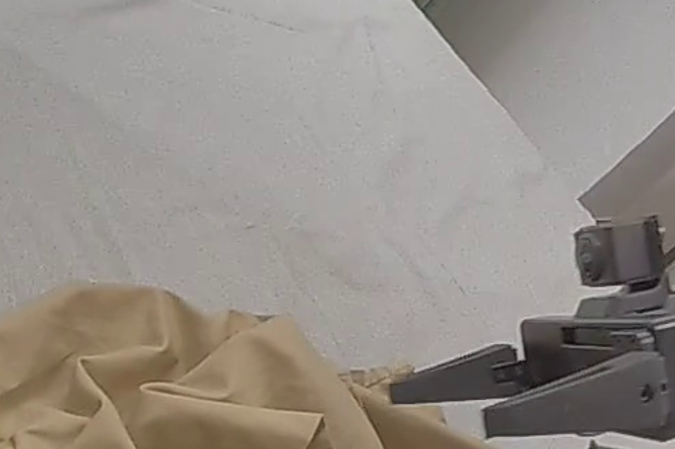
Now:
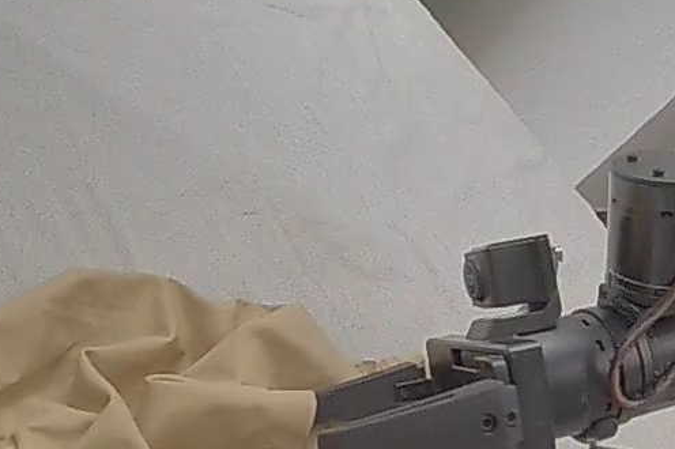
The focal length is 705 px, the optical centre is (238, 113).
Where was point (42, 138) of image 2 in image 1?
[45, 157]
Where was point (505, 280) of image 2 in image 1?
moved
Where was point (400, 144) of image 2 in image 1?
[397, 159]
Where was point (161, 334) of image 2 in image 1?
[154, 343]
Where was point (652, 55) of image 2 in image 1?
[657, 65]
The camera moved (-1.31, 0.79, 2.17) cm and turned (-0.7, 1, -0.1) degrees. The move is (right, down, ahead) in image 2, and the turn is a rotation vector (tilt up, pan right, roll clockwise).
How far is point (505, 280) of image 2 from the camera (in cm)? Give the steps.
Same point in image 1: it moved, so can't triangulate
Estimated depth ≈ 31.4 cm
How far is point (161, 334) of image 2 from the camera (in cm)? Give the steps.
Same point in image 1: (154, 343)
Lens distortion: small
Without the rotation = (154, 343) rotated by (0.7, -1, 0.1) degrees = (141, 334)
Parallax in x = 141 - 161 = -20 px
Pixels from centre = 141 - 238 = -97 px
Depth = (focal length × move right - pixels from centre × move ahead) / parallax = (705 × (-1.31) - (-97) × 2.17) / (-20) = (-923.55 - (-210.49)) / (-20) = -713.06 / (-20) = 35.7 cm
